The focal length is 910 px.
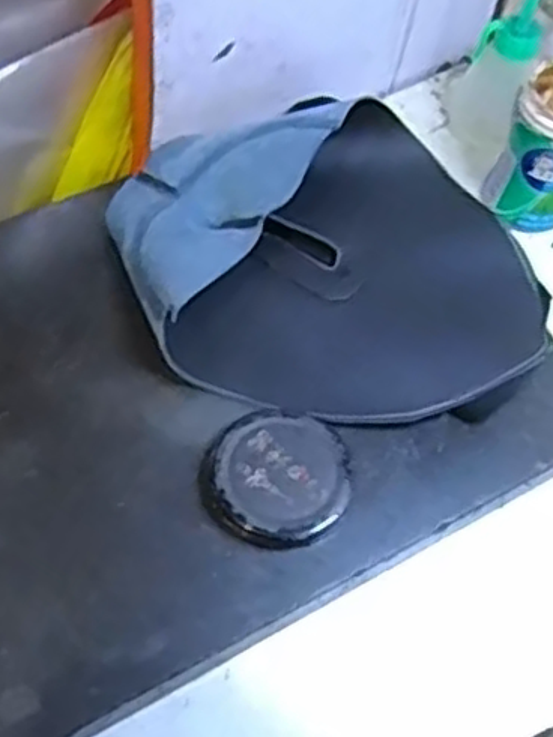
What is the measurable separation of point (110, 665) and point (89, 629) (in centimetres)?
1.8

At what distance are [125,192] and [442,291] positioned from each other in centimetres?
17.2

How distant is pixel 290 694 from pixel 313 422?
0.401 feet

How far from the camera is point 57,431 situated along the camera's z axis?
419 millimetres

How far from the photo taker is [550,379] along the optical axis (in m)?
0.46

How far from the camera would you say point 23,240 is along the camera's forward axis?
48.9cm

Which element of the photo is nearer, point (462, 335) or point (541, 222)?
point (462, 335)

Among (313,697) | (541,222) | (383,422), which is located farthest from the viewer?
(541,222)

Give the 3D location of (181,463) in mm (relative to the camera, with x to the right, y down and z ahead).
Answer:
(-44, 44, 415)

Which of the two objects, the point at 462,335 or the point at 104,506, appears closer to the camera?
the point at 104,506

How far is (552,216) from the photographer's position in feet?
1.77

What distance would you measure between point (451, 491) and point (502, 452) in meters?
0.03

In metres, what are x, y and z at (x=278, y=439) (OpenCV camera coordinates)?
(0.001, 0.032, 0.413)

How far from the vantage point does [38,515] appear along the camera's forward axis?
15.50 inches

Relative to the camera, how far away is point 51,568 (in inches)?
14.99

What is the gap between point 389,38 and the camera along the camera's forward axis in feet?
1.85

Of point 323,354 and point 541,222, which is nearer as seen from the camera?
point 323,354

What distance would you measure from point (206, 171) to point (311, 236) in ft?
0.21

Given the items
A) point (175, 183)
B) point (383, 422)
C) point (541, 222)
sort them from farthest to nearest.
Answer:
1. point (541, 222)
2. point (175, 183)
3. point (383, 422)

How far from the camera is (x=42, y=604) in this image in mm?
372

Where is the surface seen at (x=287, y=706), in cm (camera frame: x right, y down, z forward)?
(0.5, 14.6, 38.3)

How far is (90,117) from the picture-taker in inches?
19.56

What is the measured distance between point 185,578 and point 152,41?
0.26m
